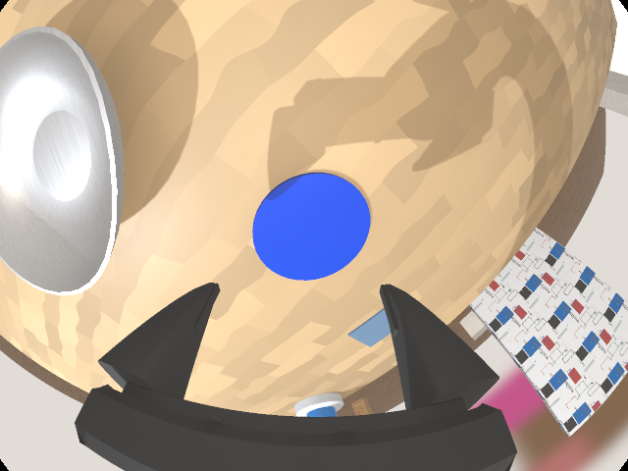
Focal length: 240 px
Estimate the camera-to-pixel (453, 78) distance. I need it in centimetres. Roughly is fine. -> Approximately 14cm.
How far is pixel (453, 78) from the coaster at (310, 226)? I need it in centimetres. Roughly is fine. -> About 17cm.
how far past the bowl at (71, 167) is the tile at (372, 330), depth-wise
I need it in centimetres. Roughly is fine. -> Depth difference is 17cm.
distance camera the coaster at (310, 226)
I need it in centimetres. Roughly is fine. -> Around 18cm.
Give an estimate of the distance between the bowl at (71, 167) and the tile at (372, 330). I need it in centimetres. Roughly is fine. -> ~34cm
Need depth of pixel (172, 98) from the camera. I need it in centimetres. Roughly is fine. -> Approximately 11cm.
